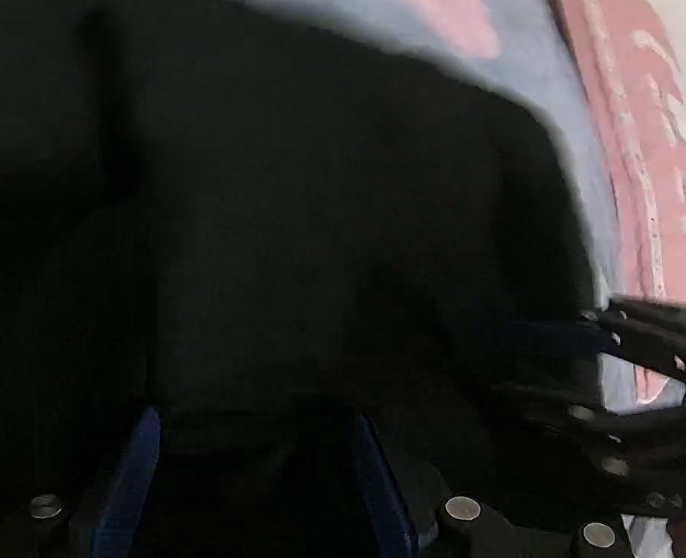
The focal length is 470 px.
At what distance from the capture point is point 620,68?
1.813ft

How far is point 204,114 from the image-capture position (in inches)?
5.64

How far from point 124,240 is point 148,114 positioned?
0.135ft

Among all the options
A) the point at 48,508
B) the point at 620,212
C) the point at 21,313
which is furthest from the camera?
the point at 620,212

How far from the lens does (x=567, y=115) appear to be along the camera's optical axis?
0.488 metres

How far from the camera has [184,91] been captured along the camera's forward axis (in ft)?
0.462

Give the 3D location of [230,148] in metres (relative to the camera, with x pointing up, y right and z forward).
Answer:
(0.043, -0.036, 0.148)

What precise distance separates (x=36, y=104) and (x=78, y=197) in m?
0.033

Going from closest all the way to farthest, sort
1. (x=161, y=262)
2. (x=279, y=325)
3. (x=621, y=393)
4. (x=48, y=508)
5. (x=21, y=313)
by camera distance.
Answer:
(x=48, y=508) < (x=21, y=313) < (x=161, y=262) < (x=279, y=325) < (x=621, y=393)

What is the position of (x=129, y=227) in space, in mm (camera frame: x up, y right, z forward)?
(15, -61, 127)

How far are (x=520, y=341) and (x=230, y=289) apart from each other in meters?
0.141

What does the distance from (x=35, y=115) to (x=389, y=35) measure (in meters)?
0.228

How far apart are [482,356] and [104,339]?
161 mm

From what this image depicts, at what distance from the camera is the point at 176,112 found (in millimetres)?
137

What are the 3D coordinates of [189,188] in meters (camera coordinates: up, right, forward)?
(0.028, -0.046, 0.137)

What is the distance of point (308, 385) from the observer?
6.05 inches

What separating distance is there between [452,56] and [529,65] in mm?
176

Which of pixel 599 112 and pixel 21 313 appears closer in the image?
pixel 21 313

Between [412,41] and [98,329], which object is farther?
[412,41]

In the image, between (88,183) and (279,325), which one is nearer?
(88,183)

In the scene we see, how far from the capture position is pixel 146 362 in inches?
4.84

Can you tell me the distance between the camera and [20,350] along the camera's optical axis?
10.1 centimetres

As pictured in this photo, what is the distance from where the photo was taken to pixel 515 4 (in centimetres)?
47.3
